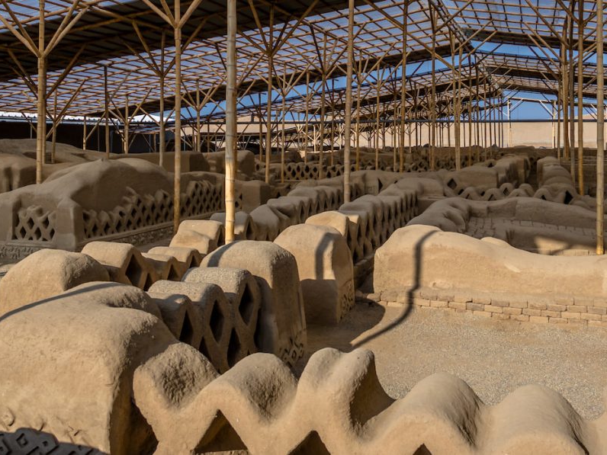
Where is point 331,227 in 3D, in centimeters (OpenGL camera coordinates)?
(37, 0, -808)

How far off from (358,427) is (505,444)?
0.69 m

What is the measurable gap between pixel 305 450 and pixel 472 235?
746 centimetres

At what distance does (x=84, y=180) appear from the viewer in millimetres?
12039

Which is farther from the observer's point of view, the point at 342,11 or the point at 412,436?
the point at 342,11

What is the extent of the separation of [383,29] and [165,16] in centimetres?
1436

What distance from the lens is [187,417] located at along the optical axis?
306 centimetres

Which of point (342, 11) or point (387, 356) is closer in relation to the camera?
point (387, 356)

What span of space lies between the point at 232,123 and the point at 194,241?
5.90ft

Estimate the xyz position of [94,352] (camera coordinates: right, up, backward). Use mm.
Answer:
(-1079, -645, -3160)

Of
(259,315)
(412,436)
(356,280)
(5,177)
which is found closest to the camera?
(412,436)

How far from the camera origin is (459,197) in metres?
12.6

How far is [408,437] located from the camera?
2715 mm

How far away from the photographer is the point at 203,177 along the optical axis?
17.6 meters

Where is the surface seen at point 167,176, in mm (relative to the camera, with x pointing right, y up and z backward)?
(-3340, 1254, -15014)

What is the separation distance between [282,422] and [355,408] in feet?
1.19

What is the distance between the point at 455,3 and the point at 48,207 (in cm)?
1762

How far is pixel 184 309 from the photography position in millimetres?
4301

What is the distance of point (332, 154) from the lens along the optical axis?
26654mm

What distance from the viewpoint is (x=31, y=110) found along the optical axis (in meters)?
37.9

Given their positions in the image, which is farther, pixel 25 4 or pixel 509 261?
pixel 25 4

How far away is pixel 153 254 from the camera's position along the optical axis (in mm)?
7306

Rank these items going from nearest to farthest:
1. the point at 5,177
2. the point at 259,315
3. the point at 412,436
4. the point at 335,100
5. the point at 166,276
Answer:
the point at 412,436, the point at 259,315, the point at 166,276, the point at 5,177, the point at 335,100
